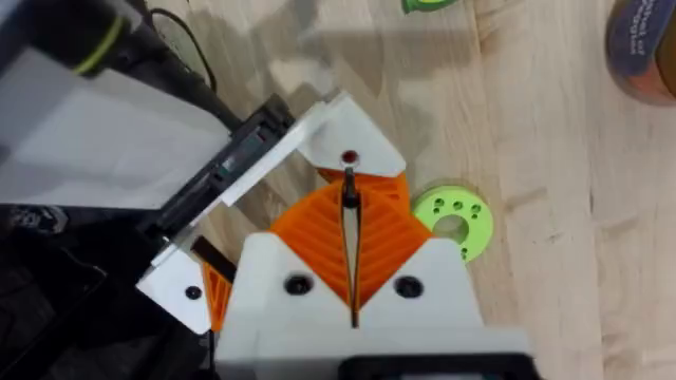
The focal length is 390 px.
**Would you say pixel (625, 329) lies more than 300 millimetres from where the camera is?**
Yes

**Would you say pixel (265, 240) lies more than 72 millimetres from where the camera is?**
Yes

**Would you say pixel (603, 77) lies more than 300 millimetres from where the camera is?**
Yes

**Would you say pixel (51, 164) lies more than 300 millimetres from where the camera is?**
No

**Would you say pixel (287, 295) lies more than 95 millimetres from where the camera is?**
Yes

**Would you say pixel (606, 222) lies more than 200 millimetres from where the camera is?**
Yes

